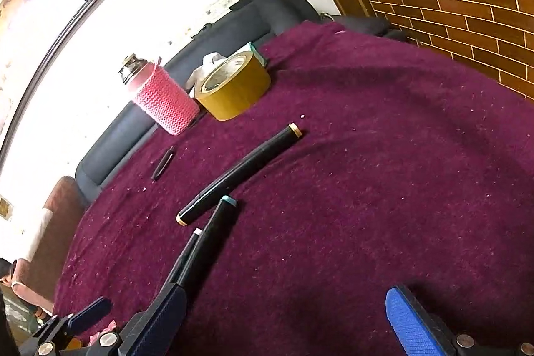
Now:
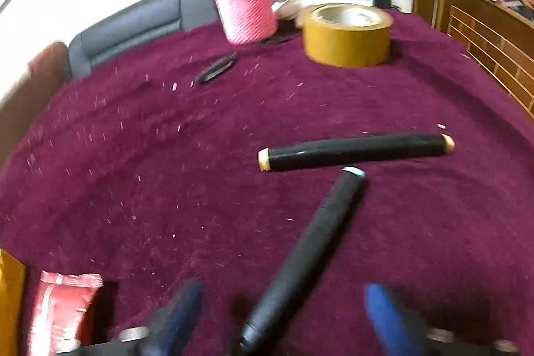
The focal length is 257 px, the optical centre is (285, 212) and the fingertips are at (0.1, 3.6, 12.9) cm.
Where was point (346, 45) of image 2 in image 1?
[229, 97]
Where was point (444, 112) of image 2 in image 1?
[308, 102]
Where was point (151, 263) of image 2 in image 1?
[140, 305]
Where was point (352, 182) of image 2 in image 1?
[221, 206]
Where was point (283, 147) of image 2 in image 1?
[189, 203]
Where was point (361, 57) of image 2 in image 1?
[245, 99]
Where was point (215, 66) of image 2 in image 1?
[162, 162]
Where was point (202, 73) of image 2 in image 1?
[155, 172]
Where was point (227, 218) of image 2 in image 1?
[172, 262]
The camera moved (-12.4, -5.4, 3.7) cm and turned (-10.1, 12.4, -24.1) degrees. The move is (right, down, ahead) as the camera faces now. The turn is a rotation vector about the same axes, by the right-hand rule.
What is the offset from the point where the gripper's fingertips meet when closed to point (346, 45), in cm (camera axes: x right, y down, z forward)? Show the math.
In image 1: (229, 97)
Lens distortion: too large to triangulate
Estimated depth ≈ 22.9 cm
Right of the camera ≈ 6.6 cm
Down from the camera ≈ -18.1 cm
From the fingertips = (right, down, depth) − fingertips = (6.6, -18.1, 22.9) − (0.1, 3.6, 12.9) = (6.5, -21.7, 10.0) cm
Would the fingertips close on that exact spot? no
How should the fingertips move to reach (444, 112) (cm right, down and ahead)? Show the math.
In image 1: (308, 102)
Lens distortion: too large to triangulate
Estimated depth ≈ 19.8 cm
Right of the camera ≈ 15.2 cm
Down from the camera ≈ -9.6 cm
From the fingertips = (right, down, depth) − fingertips = (15.2, -9.6, 19.8) − (0.1, 3.6, 12.9) = (15.1, -13.2, 6.9) cm
Would the fingertips close on that exact spot? no
